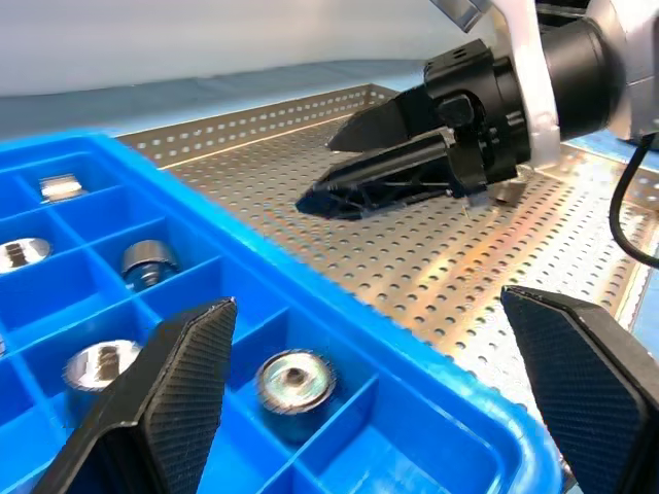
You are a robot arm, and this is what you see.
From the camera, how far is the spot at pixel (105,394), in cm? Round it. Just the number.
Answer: 6
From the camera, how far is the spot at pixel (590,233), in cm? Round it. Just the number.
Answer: 38
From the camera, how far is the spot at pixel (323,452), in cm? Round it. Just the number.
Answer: 16
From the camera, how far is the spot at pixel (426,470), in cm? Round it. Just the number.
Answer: 17
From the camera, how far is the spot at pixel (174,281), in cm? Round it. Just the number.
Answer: 21
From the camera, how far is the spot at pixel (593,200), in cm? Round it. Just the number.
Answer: 43
